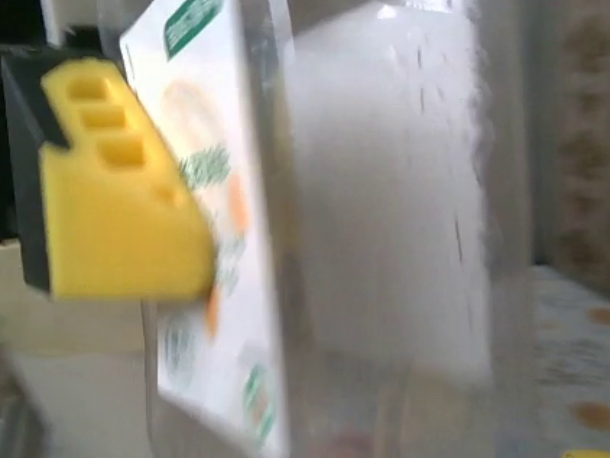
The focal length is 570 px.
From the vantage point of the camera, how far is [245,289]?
10.2cm

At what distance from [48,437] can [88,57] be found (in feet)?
2.071

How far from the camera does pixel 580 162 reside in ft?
2.512

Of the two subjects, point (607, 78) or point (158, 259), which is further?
point (607, 78)

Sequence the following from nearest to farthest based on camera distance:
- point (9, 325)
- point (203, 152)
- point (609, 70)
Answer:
point (203, 152) < point (9, 325) < point (609, 70)

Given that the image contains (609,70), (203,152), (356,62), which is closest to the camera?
(356,62)

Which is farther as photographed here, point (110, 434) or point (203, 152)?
point (110, 434)

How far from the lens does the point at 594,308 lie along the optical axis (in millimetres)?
715

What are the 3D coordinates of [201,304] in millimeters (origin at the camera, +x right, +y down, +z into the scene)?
(-22, 16, 118)

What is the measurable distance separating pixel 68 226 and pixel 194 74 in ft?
0.130

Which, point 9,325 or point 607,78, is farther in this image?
point 607,78

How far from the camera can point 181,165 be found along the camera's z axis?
0.387 feet

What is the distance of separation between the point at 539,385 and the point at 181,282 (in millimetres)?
579

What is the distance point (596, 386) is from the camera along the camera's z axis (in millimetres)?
588

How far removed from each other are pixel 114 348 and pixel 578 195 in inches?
25.30

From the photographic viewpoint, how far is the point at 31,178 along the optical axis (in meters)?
0.118

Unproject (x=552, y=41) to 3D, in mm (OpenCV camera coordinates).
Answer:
(314, -238, 754)

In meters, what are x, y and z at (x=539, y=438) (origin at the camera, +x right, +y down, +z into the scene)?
(0.222, 0.198, 0.534)

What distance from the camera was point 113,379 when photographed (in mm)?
430

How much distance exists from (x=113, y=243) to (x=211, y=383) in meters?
0.036

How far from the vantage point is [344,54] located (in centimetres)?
7.0

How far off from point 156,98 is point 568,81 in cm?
74.4

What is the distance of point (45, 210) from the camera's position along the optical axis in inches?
4.46
